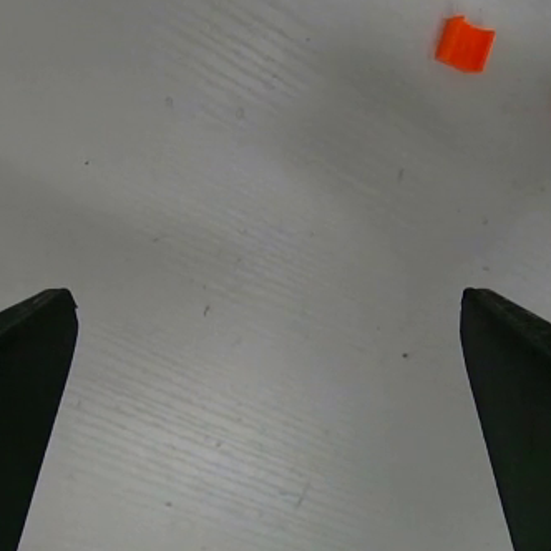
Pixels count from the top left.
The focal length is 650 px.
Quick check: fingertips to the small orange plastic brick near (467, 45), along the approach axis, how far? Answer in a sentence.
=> Moving straight along its axis, the tool tip reaches the level of the small orange plastic brick near (467, 45) after 12.1 centimeters.
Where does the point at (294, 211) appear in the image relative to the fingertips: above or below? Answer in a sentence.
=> The point at (294, 211) appears above the fingertips in the image.
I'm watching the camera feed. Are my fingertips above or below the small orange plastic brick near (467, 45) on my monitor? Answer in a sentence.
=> In the shot, the fingertips are below the small orange plastic brick near (467, 45).
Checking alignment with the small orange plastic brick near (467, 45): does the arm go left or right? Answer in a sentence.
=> Relative to my fingers, the small orange plastic brick near (467, 45) is on my right.
